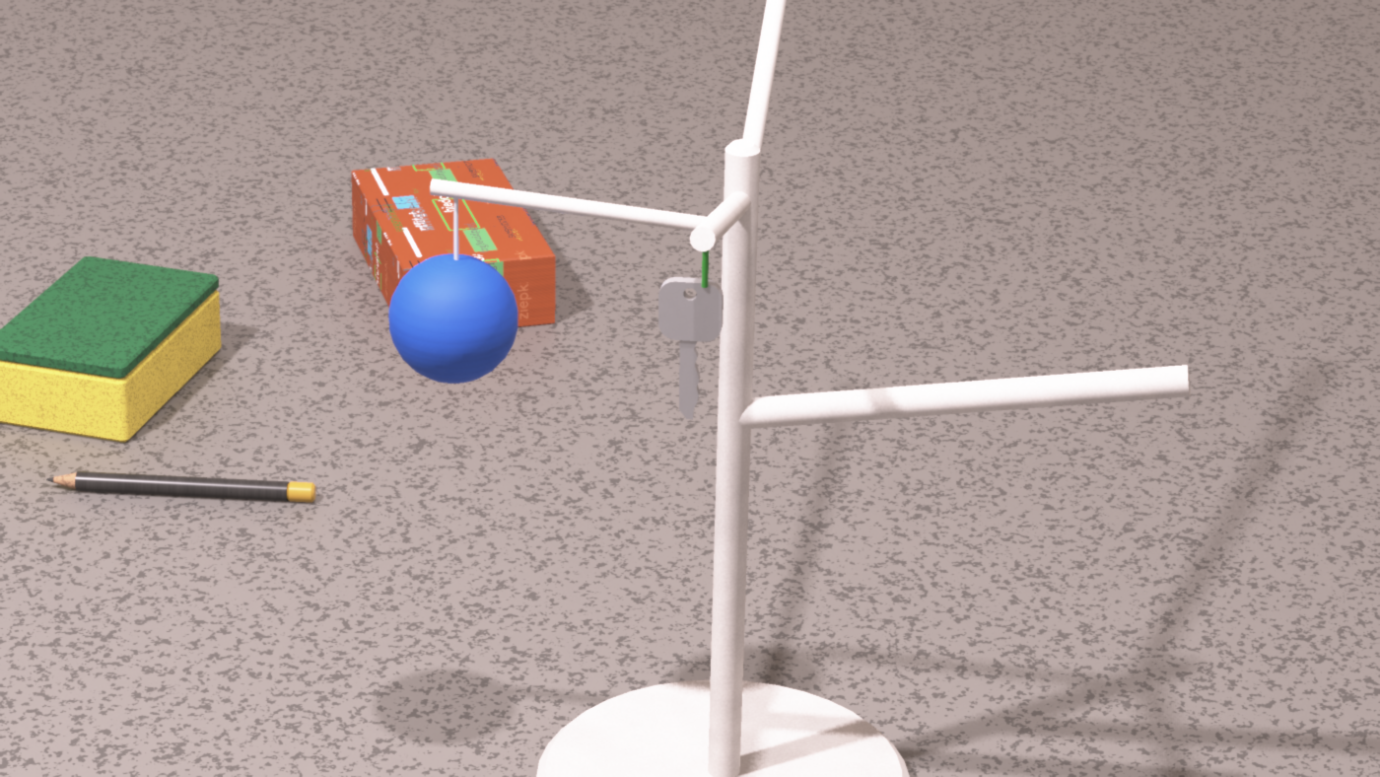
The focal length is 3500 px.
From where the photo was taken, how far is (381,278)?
1601 millimetres

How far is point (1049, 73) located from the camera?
1.885 metres

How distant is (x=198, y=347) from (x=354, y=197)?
0.516 ft

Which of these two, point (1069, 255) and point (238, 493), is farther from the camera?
point (1069, 255)

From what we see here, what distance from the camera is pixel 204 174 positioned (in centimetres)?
173.2

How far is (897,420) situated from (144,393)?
0.320 metres

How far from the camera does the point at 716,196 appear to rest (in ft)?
5.642

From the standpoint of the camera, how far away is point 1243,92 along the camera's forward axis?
186.6cm

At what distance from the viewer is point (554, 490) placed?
1.434 metres

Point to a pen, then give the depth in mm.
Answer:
[188, 486], 1418 mm

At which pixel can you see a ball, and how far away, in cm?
[453, 318], 113.5 cm

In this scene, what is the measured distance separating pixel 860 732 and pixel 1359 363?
1.380 feet

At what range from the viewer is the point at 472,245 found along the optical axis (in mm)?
1574

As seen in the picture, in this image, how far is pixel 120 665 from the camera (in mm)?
1300

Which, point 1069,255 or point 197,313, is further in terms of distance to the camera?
point 1069,255

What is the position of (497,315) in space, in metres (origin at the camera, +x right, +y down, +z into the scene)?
(-0.063, -0.024, 1.142)

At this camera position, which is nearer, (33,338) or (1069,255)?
(33,338)

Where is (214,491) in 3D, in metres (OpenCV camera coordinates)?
(-0.192, 0.042, 1.418)

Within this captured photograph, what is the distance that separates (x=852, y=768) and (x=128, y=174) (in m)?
0.654
